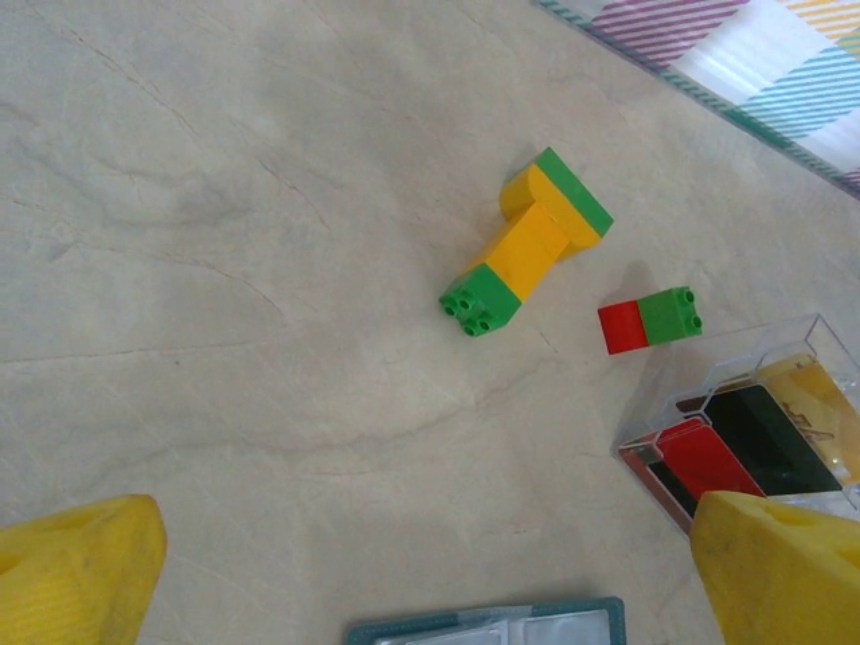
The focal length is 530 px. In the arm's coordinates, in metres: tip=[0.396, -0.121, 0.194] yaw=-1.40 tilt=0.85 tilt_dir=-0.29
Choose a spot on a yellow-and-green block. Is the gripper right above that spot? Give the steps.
Yellow-and-green block: pixel (556, 221)
Going straight down, the gripper lands at: (253, 498)
Offset right in the image: about 0.155 m
Offset up in the image: about 0.155 m
Image right, in the arm's axes = (cos(yaw), sin(yaw)) = (cos(-1.40), sin(-1.40)) = (0.170, -0.985)
Image up, in the arm's axes = (-sin(yaw), cos(yaw)) = (0.985, 0.170)
Move = offset right * image right + offset up * image up = 0.155 * (0.170, -0.985) + 0.155 * (0.985, 0.170) = (0.179, -0.126) m
Target = tip + move = (0.396, -0.121) + (0.179, -0.126) = (0.575, -0.247) m
Length of the move = sqrt(0.179^2 + (-0.126)^2) = 0.219 m
Lined up (within 0.02 m)? 0.219 >= 0.02, so no
